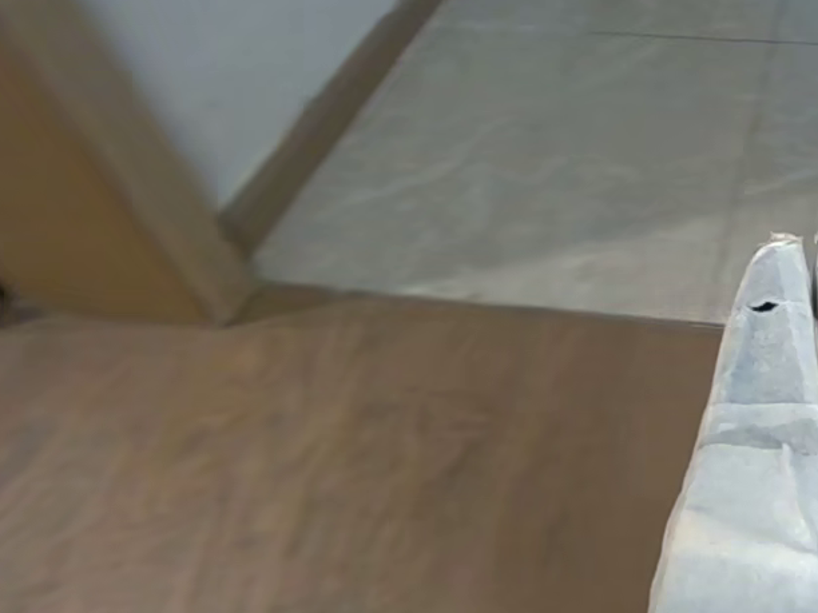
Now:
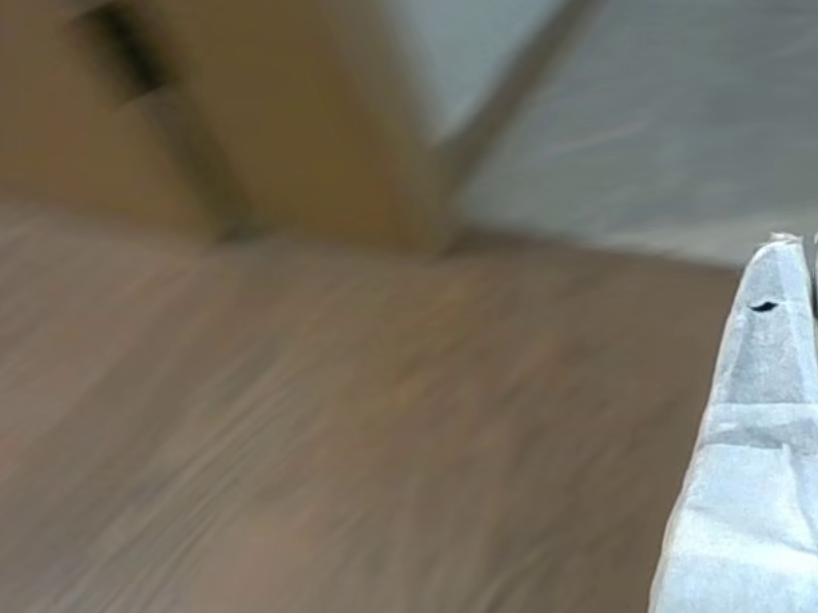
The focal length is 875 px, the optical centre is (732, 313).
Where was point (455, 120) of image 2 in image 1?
[249, 175]
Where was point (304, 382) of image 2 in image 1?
[72, 471]
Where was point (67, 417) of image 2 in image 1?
out of view
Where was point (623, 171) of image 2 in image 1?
[430, 215]
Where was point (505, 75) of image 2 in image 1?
[303, 123]
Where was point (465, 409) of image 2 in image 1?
[247, 484]
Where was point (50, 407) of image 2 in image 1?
out of view
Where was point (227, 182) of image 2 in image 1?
out of view
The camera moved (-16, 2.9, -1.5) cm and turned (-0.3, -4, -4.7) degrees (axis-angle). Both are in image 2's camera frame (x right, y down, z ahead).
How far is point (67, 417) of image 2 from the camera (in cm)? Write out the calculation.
In image 1: out of view, so can't triangulate
Estimated depth ≈ 94.1 cm
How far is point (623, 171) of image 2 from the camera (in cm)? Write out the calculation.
In image 1: (430, 215)
Lens distortion: small
With the camera's turn undone = (430, 215) rotated by (0.3, 4, 4.7) degrees = (506, 191)
Shift in x = 506 − 623 = -117 px
Pixels from centre = 506 − 732 = -226 px
Depth = (focal length × move right − pixels from centre × move ahead) ÷ shift = (875 × (-16) − (-226) × (-1.5)) ÷ (-117) = (-14000 − 339) ÷ (-117) = -14339 ÷ (-117) = 122.6 cm
